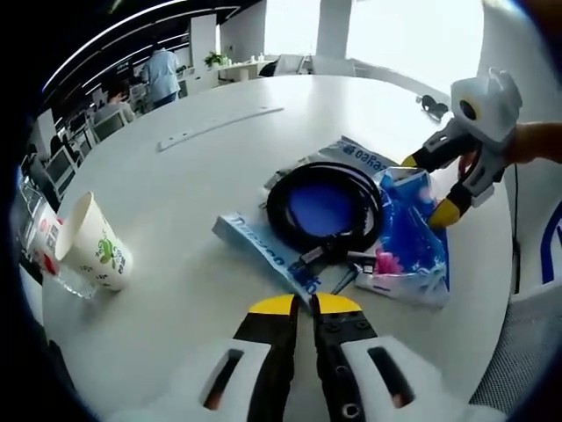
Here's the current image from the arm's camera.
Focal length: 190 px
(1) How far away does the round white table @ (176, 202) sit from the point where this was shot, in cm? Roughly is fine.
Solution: The camera is 19 cm from the round white table @ (176, 202).
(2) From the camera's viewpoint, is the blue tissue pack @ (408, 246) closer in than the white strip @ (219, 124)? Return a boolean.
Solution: true
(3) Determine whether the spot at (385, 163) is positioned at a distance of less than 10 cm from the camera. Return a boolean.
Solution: false
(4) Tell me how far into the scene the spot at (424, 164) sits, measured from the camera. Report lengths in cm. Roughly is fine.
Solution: Close to 18 cm.
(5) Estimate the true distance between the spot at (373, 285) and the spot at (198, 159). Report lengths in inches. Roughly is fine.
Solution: The distance is about 11 in.
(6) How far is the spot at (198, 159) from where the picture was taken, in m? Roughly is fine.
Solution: The camera is 0.24 m from the spot at (198, 159).
